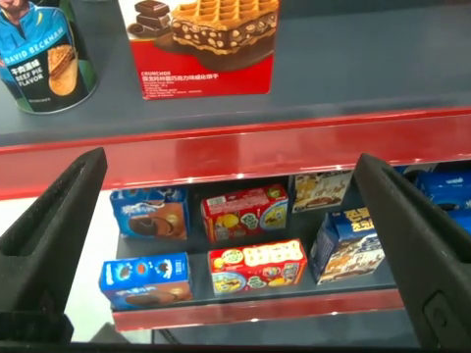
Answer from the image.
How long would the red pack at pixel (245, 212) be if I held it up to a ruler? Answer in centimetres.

around 14.8 centimetres

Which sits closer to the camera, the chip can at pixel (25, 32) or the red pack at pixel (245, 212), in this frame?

the chip can

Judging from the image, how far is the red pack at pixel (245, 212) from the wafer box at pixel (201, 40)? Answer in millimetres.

around 392 millimetres

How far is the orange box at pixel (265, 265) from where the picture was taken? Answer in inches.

around 18.7 inches

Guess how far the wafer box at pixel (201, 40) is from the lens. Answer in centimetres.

around 20.6 centimetres

